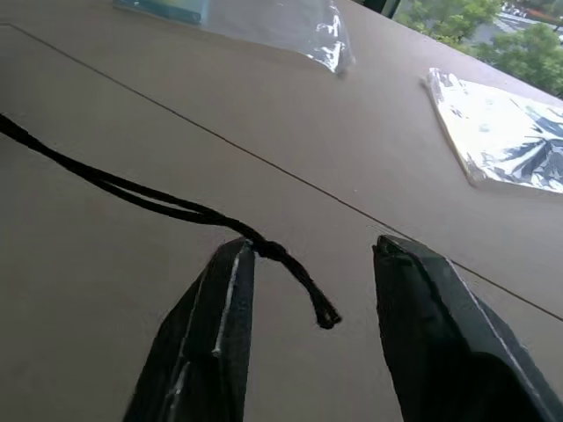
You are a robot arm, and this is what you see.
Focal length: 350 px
**Question:** Okay, pixel (206, 293) versus pixel (367, 111): which one's closer to the camera? Reply in plain English.
**Answer:** Pixel (206, 293) is closest.

**Question:** Does the camera see pixel (533, 257) from a shorter distance than pixel (280, 95)?
**Answer:** Yes

**Question:** Need depth of pixel (287, 74) from the camera. Reply in plain English.
**Answer:** About 0.319 m.

**Question:** Need depth of pixel (233, 156) from the camera. Reply in plain English.
**Answer:** Roughly 0.232 m.

**Question:** Measure the straight-line distance from pixel (326, 133) to pixel (280, 95). Reply in plain English.
**Answer:** Best guess: 0.055 m.

**Question:** Find the distance between pixel (326, 133) and the camera. Reply in plain English.
**Answer:** Roughly 0.277 m from the viewpoint.

**Question:** So how far is pixel (533, 257) from pixel (287, 74)? Reply in plain English.
**Answer:** About 0.246 m.

**Question:** Pixel (206, 293) from pixel (233, 156), distance? Reply in plain English.
**Answer:** Straight line: 0.170 m.

